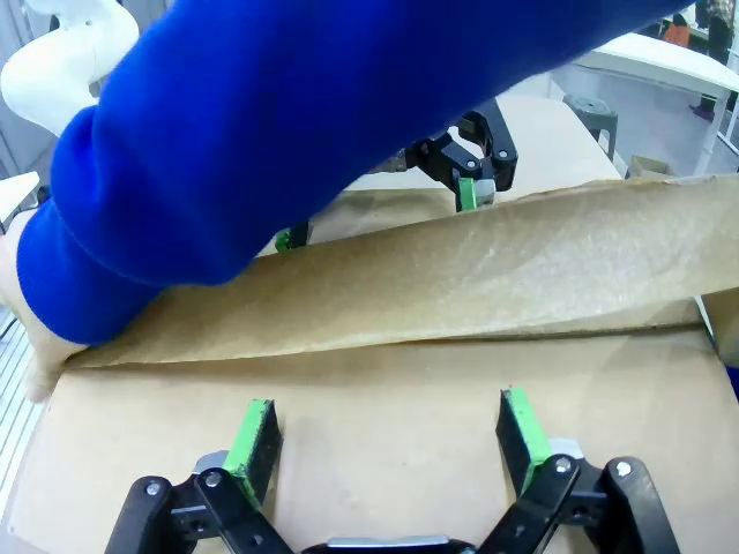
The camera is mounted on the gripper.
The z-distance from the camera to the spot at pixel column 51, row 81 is 36.9 cm.
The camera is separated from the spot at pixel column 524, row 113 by 60.0 cm.
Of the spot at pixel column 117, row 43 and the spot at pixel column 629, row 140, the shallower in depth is the spot at pixel column 117, row 43.
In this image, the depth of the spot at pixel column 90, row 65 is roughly 42.3 cm.
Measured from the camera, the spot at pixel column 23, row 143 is 213.6 cm away.
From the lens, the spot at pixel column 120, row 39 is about 49.6 cm away.
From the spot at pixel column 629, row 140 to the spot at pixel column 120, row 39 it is 291.5 cm.
